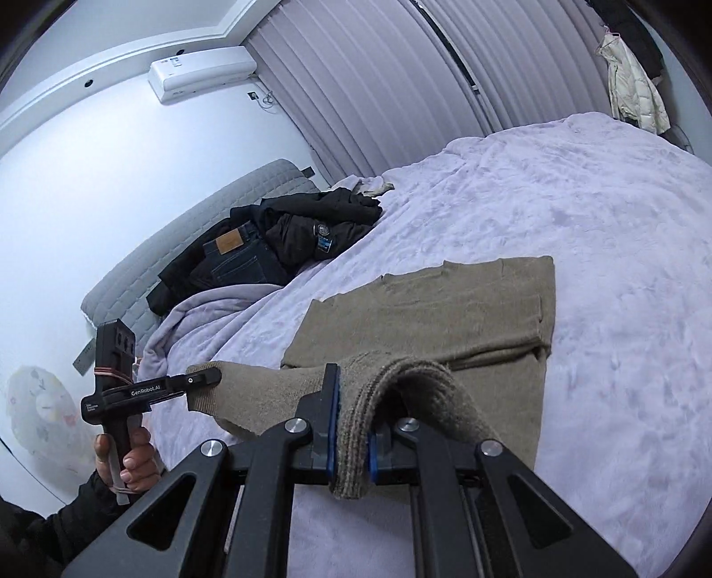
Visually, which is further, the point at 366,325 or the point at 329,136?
the point at 329,136

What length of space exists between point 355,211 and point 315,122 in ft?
5.56

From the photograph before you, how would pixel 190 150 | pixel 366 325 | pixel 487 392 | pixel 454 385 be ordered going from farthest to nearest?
1. pixel 190 150
2. pixel 366 325
3. pixel 487 392
4. pixel 454 385

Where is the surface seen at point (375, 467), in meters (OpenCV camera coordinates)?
(0.008, 0.048, 0.069)

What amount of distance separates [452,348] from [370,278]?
1.038 feet

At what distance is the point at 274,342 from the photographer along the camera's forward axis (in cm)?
58.9

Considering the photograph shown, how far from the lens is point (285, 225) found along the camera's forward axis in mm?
811

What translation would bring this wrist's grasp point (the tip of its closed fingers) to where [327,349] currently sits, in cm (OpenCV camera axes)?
(-3.5, 3.5, 30.3)

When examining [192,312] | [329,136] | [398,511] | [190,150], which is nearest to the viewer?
[398,511]

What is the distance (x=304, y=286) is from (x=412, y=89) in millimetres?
1591

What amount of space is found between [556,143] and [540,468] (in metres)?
0.88

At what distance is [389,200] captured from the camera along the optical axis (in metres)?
1.03

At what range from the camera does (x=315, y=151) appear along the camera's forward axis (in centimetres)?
217.1

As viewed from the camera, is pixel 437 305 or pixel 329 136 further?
pixel 329 136

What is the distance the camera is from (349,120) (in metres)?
1.76

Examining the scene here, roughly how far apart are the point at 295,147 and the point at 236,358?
2.08m

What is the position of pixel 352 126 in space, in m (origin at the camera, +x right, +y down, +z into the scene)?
(0.027, -1.365, 1.794)

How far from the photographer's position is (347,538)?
175 mm

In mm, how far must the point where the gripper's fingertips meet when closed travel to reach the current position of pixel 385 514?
155

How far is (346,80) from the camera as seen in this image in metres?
1.50

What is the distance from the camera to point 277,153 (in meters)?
1.94

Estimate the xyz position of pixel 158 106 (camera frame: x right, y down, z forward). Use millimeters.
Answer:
(-1319, -1369, 1162)

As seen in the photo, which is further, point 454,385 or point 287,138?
point 287,138

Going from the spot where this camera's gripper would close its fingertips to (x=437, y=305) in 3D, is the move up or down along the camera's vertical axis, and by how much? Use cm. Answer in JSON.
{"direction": "up", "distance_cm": 3.5}

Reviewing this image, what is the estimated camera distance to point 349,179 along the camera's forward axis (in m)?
1.49

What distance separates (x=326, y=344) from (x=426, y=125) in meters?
1.75

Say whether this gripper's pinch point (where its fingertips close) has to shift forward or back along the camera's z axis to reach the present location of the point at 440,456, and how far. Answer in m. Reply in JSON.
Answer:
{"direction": "back", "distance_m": 0.063}
